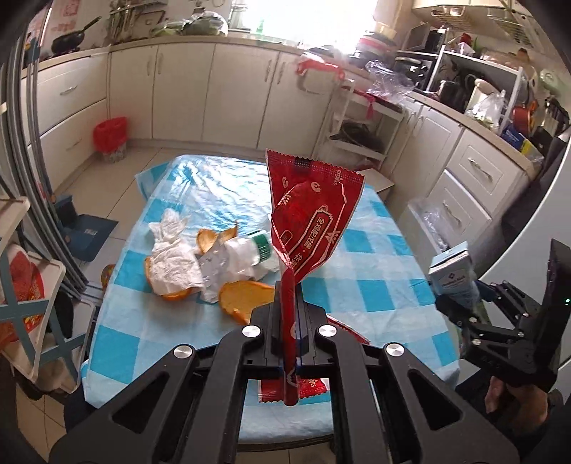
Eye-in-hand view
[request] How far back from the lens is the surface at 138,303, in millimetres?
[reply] 198 mm
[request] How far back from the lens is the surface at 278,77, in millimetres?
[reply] 1013 mm
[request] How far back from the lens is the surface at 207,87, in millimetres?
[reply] 1014 mm
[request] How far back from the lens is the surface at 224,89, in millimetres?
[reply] 1039 mm
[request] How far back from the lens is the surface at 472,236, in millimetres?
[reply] 581 mm
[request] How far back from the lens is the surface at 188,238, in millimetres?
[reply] 288 mm
